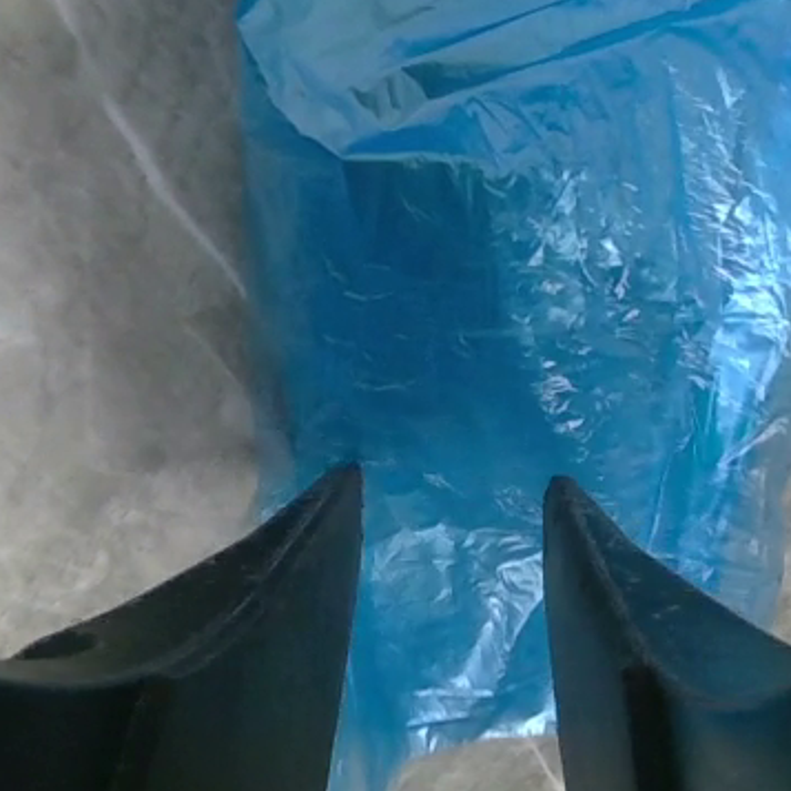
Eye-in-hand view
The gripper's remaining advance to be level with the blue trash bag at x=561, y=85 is 1.5 in.
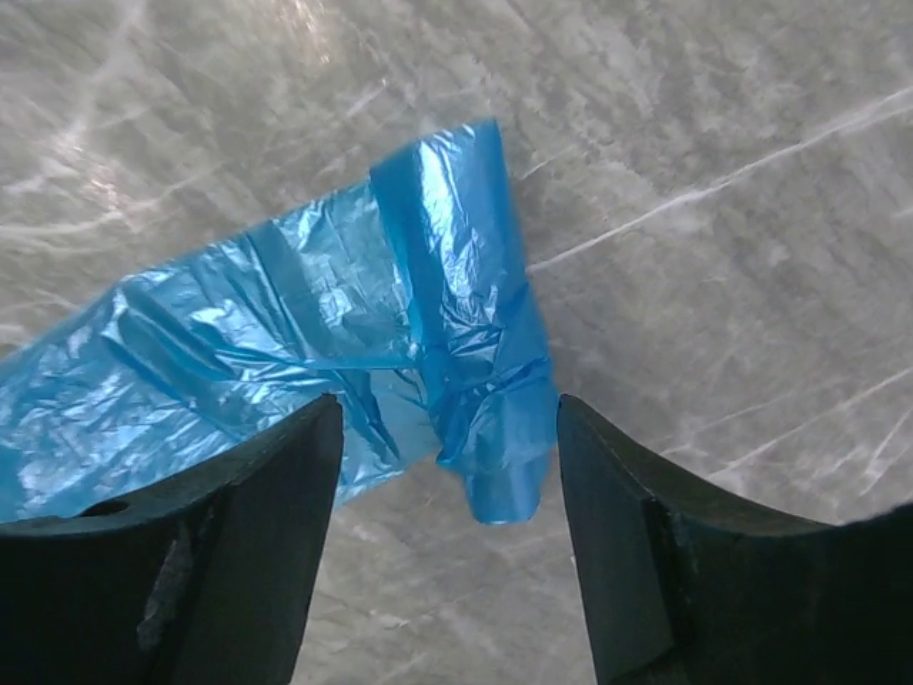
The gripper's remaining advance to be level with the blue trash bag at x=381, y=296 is 2.2 in.
